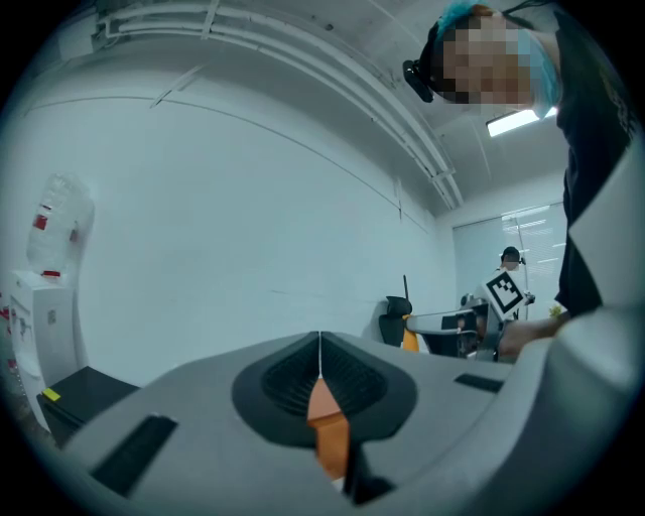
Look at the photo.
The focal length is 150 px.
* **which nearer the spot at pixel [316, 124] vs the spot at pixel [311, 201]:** The spot at pixel [311, 201].
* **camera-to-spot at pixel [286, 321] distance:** 0.81 m.
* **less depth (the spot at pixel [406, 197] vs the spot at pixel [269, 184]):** The spot at pixel [269, 184].
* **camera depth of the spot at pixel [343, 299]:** 1.05 m.
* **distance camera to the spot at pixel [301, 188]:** 0.99 m.
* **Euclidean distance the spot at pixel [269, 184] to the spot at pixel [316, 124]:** 0.93 m.
